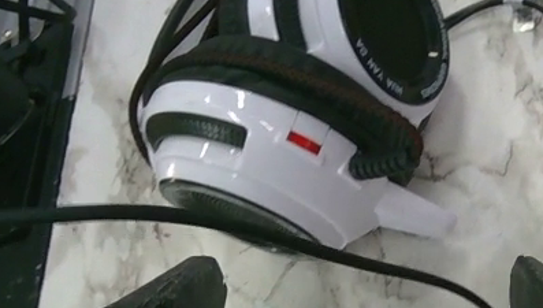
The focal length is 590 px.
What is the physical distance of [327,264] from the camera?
0.842 ft

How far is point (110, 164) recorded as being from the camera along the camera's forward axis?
375mm

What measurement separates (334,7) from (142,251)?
0.17 metres

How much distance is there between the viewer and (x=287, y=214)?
0.645 feet

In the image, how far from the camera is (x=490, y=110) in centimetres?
25.7

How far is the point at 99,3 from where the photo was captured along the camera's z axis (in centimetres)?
49.9

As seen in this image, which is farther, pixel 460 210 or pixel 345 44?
pixel 460 210

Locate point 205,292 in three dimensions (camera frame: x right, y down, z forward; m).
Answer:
(-0.015, 0.032, 0.139)

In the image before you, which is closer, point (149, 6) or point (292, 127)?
point (292, 127)

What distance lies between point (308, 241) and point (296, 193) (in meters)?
0.03

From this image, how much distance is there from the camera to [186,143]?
0.677 feet

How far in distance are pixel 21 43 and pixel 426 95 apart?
0.37 meters

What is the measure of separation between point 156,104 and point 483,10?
0.561 feet

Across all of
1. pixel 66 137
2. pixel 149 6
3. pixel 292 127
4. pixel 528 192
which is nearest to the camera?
pixel 292 127

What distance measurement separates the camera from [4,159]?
42.1 centimetres

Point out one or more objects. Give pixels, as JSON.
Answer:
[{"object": "black cord", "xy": [212, 221]}]

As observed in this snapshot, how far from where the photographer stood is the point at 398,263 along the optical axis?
239mm

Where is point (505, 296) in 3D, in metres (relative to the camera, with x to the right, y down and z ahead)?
(0.087, 0.053, 0.207)
